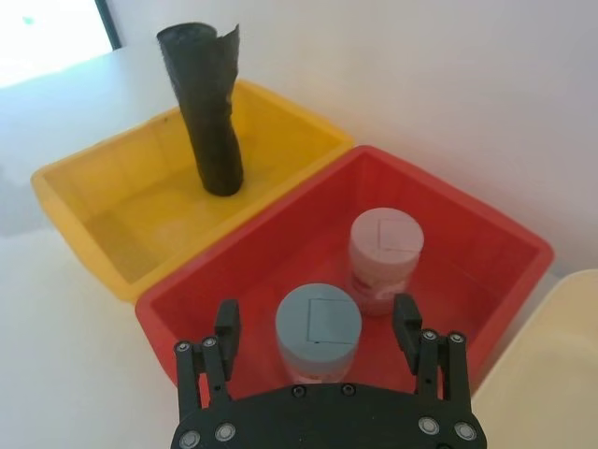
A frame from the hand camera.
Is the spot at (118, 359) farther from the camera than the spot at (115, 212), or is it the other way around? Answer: The spot at (115, 212).
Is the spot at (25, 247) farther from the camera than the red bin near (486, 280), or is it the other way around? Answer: The spot at (25, 247).
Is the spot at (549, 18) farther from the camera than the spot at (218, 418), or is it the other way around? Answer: The spot at (549, 18).
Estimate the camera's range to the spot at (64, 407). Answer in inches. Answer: 11.3 inches.
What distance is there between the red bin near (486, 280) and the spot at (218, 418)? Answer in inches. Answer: 11.4 inches.
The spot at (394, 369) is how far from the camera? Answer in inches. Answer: 11.4 inches.
